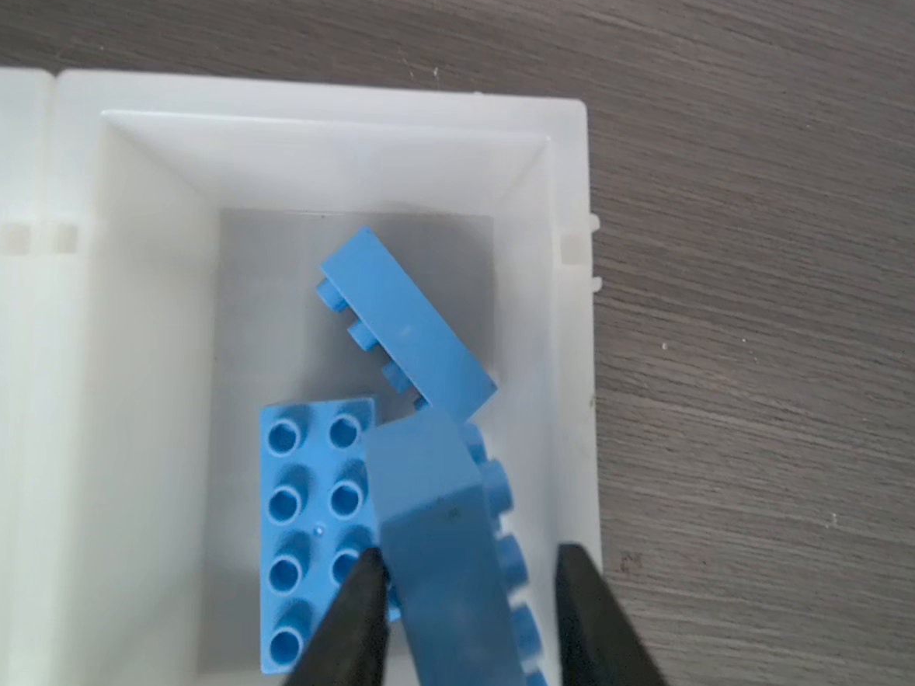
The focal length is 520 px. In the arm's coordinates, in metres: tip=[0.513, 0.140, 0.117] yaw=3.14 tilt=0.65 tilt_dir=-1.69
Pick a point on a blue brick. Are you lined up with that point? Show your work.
Blue brick: at (455, 569)
Going straight down, the gripper lands at: (471, 571)
Gap right in the picture ≈ -0.003 m
Gap up in the picture ≈ 0.004 m
Picture right, in the arm's axes = (cos(yaw), sin(yaw)) = (cos(3.14), sin(3.14)) = (-1.000, 0.002)
Picture up, in the arm's axes = (-sin(yaw), cos(yaw)) = (-0.002, -1.000)
Move = gap right × picture right + gap up × picture up = -0.003 × (-1.000, 0.002) + 0.004 × (-0.002, -1.000) = (0.003, -0.004) m
Goal = tip + move = (0.513, 0.140) + (0.003, -0.004) = (0.516, 0.136) m
Length of the move = √(0.003² + (-0.004)²) = 0.005 m
Lined up (within 0.02 m)? 0.005 < 0.02, so yes
